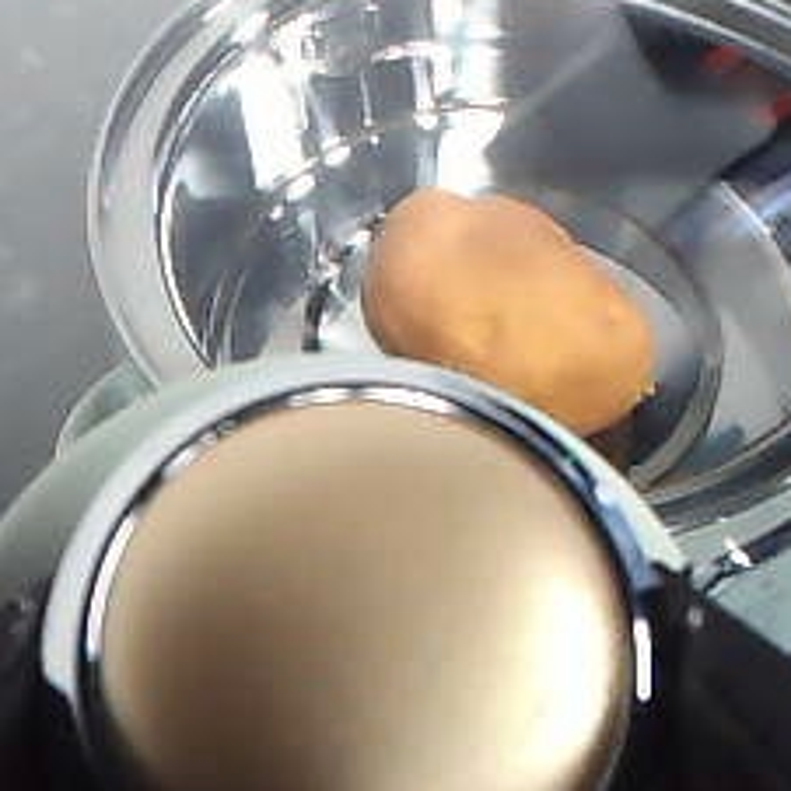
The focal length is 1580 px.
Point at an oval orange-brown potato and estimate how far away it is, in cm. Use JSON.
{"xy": [481, 288], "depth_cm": 46.6}
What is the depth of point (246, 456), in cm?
11.2
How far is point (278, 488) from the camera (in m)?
0.111
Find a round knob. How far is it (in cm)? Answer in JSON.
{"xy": [365, 663], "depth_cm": 10.6}
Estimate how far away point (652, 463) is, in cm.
45.9
